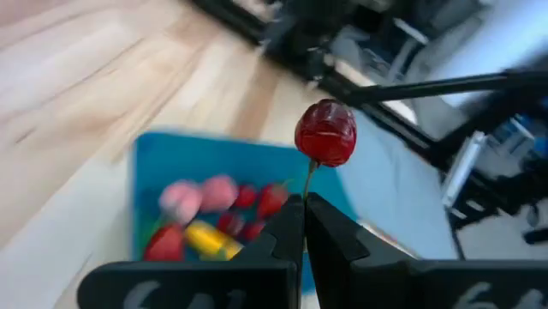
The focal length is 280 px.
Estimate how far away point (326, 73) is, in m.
0.504
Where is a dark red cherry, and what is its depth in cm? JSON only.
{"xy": [326, 132], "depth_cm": 10.2}
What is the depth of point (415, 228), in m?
0.405
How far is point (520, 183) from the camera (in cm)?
62.1
